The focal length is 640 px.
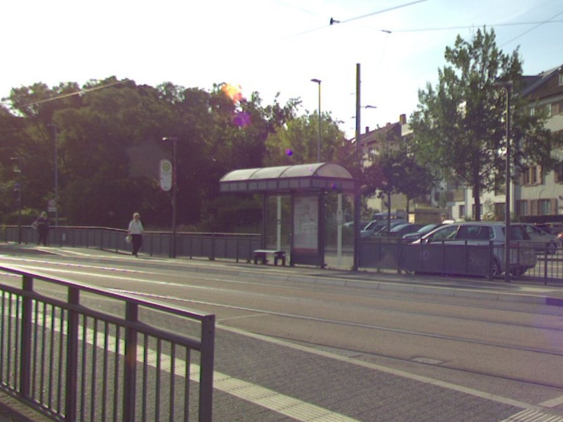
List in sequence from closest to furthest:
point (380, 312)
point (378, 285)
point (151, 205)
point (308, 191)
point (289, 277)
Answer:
point (380, 312)
point (378, 285)
point (289, 277)
point (308, 191)
point (151, 205)

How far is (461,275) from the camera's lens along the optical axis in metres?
15.5

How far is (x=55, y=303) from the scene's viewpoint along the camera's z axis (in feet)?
30.9

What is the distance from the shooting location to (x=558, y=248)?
1355 centimetres

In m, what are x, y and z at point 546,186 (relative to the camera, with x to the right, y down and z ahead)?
(24.07, -2.25, 55.44)

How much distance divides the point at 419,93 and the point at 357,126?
1407 centimetres

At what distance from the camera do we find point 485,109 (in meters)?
45.8

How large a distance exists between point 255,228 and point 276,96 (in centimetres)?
2244

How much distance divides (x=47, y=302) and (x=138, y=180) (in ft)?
128

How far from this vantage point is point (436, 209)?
256ft

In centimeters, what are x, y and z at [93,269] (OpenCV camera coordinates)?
(-593, 184, 2164)

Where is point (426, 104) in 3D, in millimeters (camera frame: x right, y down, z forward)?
(11378, -8103, 48981)

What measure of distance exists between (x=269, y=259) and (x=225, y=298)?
879cm

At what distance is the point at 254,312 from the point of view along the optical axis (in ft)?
35.8

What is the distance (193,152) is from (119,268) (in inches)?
1033

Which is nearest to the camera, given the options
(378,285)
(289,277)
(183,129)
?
(378,285)

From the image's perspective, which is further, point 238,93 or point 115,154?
point 238,93

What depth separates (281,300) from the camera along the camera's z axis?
12.6m

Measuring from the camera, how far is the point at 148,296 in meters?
13.4

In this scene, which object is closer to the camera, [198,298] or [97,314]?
[97,314]

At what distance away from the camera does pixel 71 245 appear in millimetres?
32383

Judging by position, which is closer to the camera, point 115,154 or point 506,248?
point 506,248

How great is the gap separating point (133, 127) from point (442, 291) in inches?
1613
